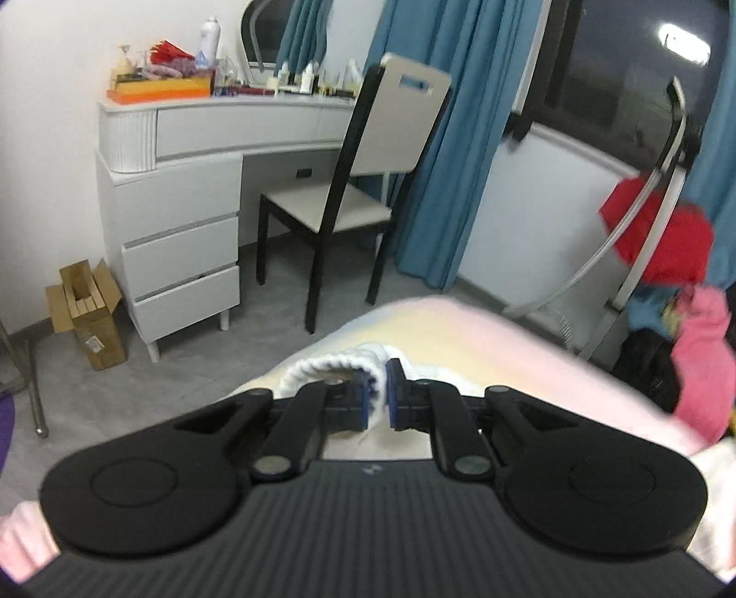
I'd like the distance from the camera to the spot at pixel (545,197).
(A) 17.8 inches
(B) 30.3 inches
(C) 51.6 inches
C
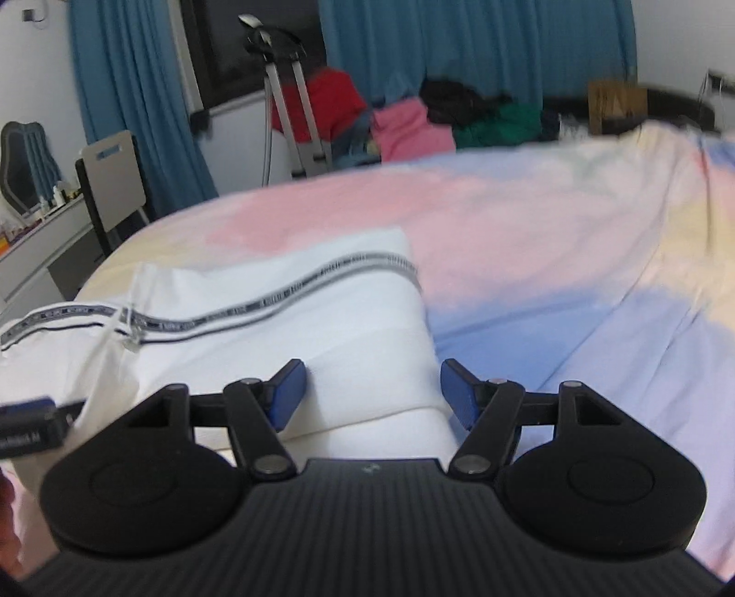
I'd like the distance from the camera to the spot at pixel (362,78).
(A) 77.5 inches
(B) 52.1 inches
B
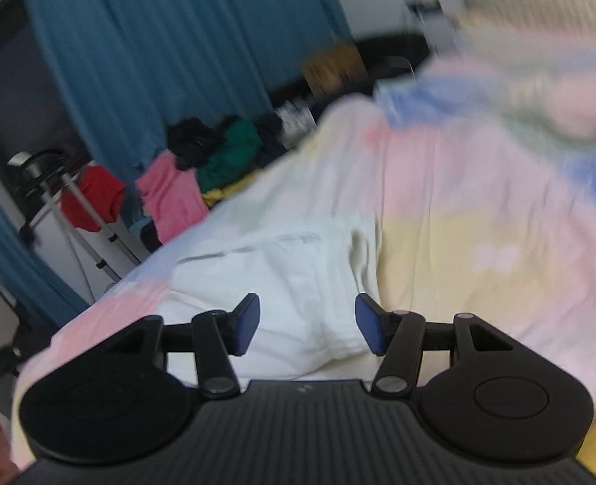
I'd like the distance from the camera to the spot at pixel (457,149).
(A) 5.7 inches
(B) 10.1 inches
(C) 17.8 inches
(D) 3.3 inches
C
